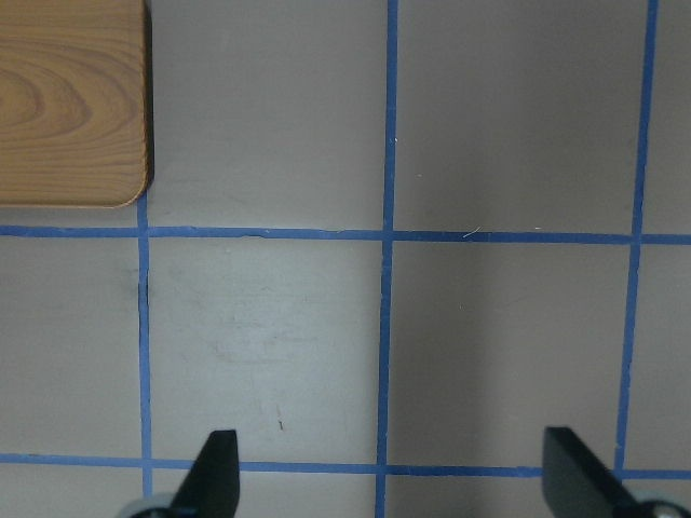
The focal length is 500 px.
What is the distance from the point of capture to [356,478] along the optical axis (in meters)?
0.51

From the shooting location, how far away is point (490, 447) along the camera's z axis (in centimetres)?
50.6

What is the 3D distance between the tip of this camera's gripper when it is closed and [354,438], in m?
0.37

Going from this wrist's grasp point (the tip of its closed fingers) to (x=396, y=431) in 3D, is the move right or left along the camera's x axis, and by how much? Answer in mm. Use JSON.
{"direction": "right", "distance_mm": 35}

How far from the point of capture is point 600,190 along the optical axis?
48.2 centimetres

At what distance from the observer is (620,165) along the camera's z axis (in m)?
0.48

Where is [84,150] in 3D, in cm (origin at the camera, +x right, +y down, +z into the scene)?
(-25.8, -10.4, 48.4)

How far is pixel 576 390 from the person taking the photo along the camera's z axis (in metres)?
0.50

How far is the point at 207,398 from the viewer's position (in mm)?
507

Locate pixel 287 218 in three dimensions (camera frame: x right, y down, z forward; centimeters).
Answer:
(-6.1, -3.9, 48.9)

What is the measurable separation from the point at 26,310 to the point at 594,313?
56.7cm

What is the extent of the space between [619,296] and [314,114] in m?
0.35

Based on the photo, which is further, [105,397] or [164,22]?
[105,397]

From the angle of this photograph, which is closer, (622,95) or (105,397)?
(622,95)

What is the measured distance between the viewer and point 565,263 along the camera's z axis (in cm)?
48.8

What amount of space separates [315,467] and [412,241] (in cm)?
25.2

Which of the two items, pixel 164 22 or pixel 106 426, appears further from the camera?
pixel 106 426

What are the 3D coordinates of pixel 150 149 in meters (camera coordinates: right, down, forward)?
(-0.194, -0.106, 0.486)

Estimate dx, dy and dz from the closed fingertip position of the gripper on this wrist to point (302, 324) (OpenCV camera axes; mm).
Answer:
(-59, 8, 338)

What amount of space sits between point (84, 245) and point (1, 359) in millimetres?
149

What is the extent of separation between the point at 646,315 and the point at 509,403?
0.16 m

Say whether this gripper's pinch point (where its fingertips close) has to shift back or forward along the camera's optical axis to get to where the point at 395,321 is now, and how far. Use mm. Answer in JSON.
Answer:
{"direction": "forward", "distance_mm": 336}

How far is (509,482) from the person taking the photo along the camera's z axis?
0.51m

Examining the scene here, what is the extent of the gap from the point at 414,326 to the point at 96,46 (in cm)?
40.8

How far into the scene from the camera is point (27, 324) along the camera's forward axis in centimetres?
50.4
